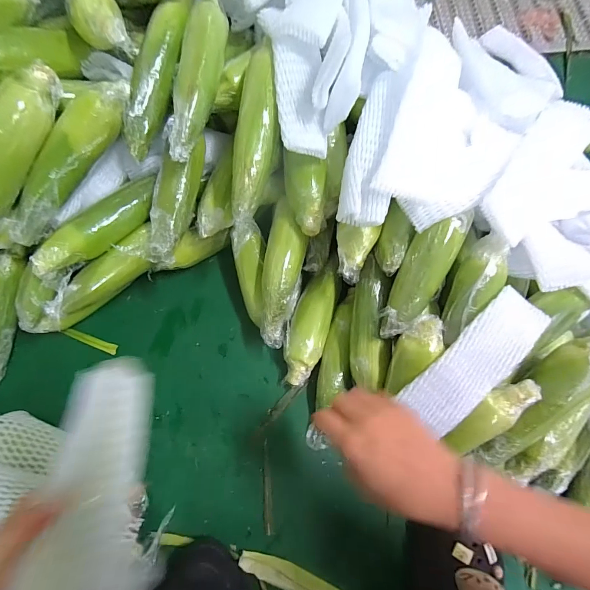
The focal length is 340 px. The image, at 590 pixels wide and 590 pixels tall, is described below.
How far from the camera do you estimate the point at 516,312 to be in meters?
0.434

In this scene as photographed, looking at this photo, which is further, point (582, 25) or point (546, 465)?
point (582, 25)

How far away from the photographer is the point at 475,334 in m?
0.418

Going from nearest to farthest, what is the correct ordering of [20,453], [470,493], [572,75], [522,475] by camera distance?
[470,493] → [20,453] → [522,475] → [572,75]

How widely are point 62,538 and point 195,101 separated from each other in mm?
472

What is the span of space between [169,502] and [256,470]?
0.429 feet

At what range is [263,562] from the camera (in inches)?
17.47

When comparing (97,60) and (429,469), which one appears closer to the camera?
(429,469)

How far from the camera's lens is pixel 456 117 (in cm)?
46.6

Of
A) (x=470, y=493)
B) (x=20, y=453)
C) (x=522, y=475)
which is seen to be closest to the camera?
(x=470, y=493)

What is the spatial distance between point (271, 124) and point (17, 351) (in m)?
0.527

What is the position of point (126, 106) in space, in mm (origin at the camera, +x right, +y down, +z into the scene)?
(-219, -239, 444)

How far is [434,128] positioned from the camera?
1.471 ft

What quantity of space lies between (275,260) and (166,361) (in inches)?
9.52

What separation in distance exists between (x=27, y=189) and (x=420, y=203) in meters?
0.479

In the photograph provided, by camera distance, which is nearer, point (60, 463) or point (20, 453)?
point (60, 463)

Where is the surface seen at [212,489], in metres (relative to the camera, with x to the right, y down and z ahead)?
(-0.122, 0.286, 0.477)

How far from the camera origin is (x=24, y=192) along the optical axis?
1.352 feet

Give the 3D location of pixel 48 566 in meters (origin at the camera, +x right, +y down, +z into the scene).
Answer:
(-0.186, 0.204, 0.232)

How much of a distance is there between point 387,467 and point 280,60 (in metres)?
0.466

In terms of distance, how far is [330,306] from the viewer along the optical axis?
21.40 inches

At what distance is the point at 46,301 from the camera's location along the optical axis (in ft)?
1.526

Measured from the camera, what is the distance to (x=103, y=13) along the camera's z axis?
1.300ft
